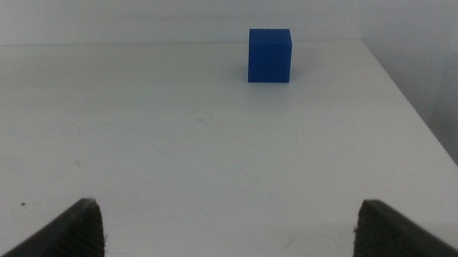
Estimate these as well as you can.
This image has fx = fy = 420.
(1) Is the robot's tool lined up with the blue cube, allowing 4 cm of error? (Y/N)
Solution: N
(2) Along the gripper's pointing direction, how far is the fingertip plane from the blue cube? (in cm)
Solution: 38.8 cm
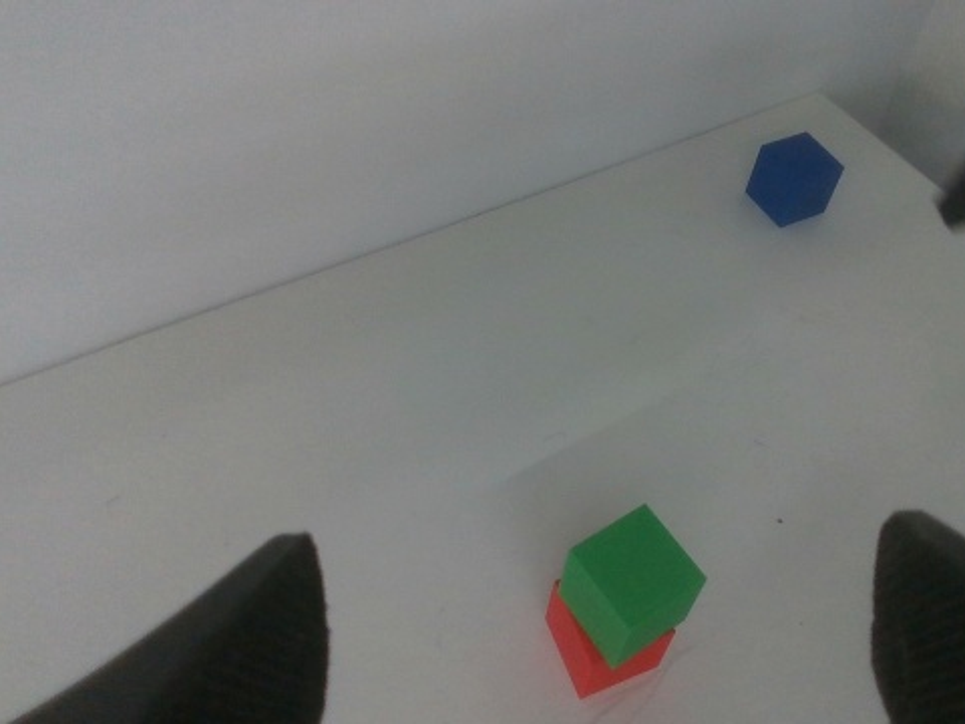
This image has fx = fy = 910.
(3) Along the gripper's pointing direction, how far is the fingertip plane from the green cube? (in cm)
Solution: 26.6 cm
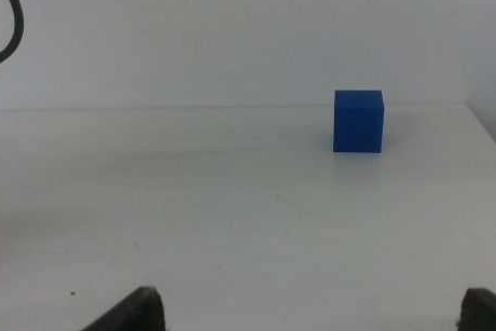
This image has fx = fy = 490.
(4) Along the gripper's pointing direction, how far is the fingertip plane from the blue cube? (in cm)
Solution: 38.8 cm
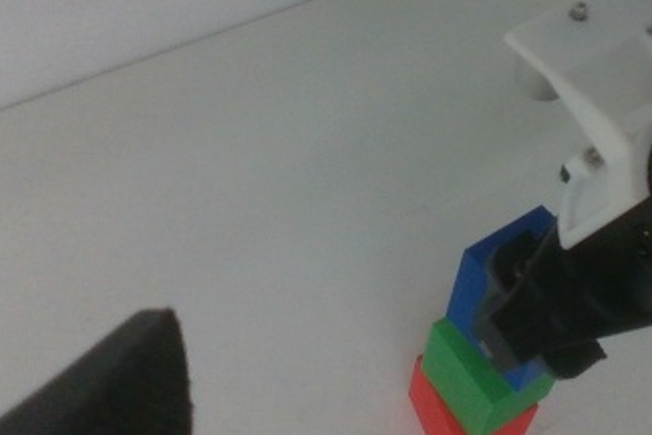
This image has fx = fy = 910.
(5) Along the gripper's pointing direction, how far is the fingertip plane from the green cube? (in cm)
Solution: 25.3 cm
